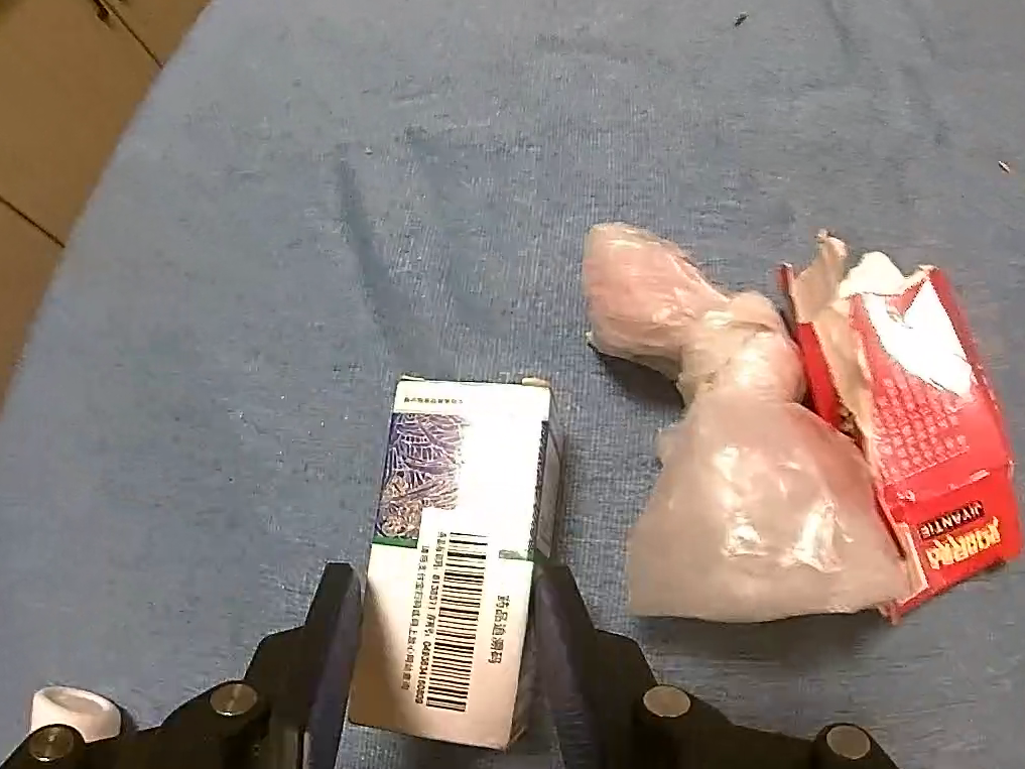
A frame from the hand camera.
**Planning a pinch grasp: is the small box at <467, 506> narrower than the 3.2 in finger gap?
Options: No | Yes**
Yes

**Please estimate the real-world length of the small box at <467, 506>, taking its longest visible dimension.
Options: 4.9 in | 3.0 in | 1.1 in | 1.8 in**
3.0 in

**Estimate depth: the barcode.
Options: 9.2 in | 4.8 in**
4.8 in

**If you measured straight from the plastic bag at <758, 524> to the barcode at <462, 579> with a ruler, what would you get?
Options: 2.3 in | 1.3 in**
2.3 in

